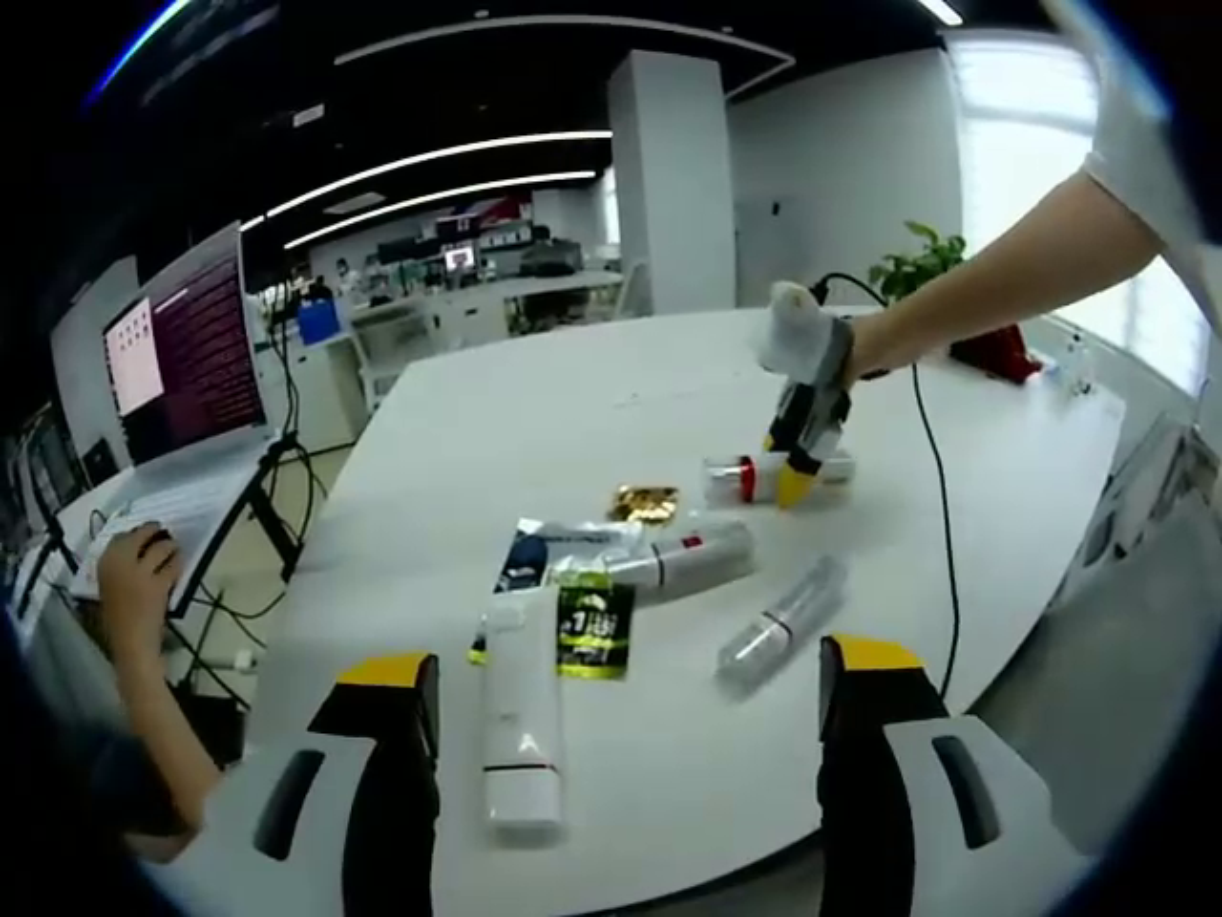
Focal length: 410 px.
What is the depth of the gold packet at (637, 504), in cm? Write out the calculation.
True size ≈ 6.4 cm
Opposite edges: (614, 504), (677, 506)
Apparent size = √((677 - 614)² + (506 - 504)²) = 63 px
Distance = focal length · true size / apparent size = 410 · 6.4 / 63 = 41.7 cm
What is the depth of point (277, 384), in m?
1.878
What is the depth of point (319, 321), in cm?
197.3
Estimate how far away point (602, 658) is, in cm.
25.9
